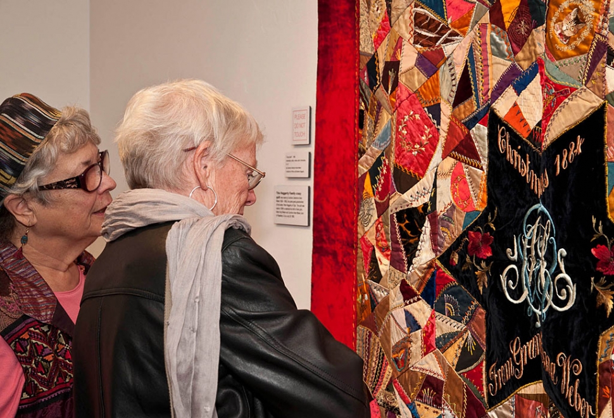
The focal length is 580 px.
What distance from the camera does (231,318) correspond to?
1045 mm

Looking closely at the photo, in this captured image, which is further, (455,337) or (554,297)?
(455,337)

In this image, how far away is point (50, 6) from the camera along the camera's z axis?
11.5 feet

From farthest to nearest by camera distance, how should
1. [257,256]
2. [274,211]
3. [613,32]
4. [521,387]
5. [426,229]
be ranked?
1. [274,211]
2. [426,229]
3. [521,387]
4. [613,32]
5. [257,256]

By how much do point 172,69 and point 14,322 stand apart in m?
1.77

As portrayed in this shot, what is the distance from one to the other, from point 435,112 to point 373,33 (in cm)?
40

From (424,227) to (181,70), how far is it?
1.68m

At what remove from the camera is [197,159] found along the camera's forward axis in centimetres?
122

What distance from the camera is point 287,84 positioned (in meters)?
2.36

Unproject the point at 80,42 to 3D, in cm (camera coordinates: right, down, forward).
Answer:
(-142, -104, 361)

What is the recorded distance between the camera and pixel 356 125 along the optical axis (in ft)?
6.59

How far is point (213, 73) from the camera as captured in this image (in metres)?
2.72

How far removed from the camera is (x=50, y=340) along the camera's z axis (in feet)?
5.17

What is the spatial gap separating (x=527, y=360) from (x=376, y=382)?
1.95 feet

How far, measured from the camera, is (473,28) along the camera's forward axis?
1.60 metres

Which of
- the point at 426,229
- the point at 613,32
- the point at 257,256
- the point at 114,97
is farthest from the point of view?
the point at 114,97

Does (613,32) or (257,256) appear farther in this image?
(613,32)

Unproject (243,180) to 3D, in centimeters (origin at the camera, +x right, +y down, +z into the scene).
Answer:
(-14, -7, 131)

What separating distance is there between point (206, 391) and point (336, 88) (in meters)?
1.32

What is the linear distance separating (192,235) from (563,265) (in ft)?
2.92

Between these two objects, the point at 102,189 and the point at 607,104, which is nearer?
the point at 607,104

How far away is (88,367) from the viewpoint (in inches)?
48.8

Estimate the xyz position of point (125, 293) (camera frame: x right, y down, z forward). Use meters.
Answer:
(-0.35, 0.16, 1.12)
